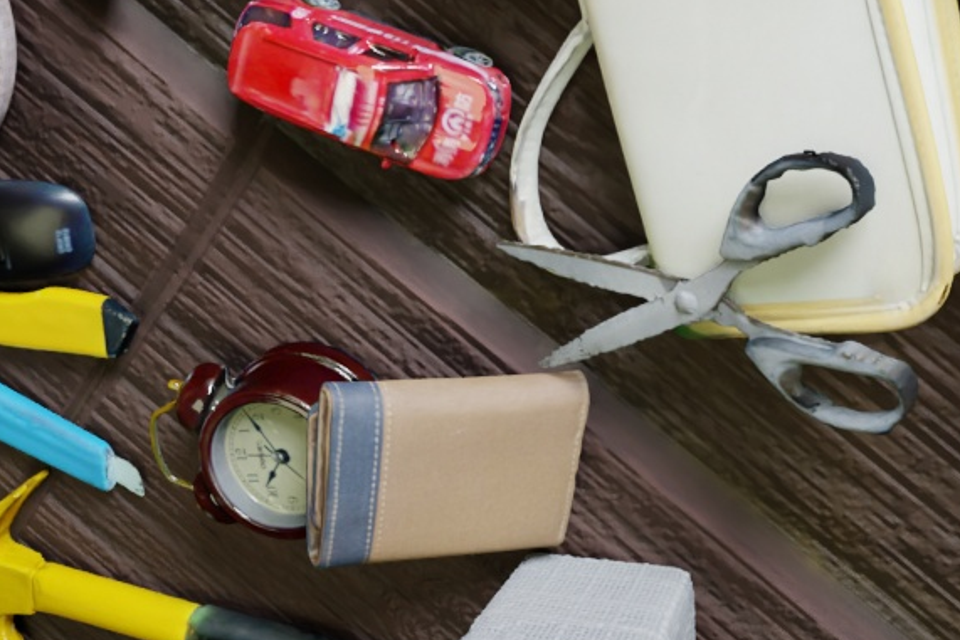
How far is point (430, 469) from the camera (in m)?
0.641
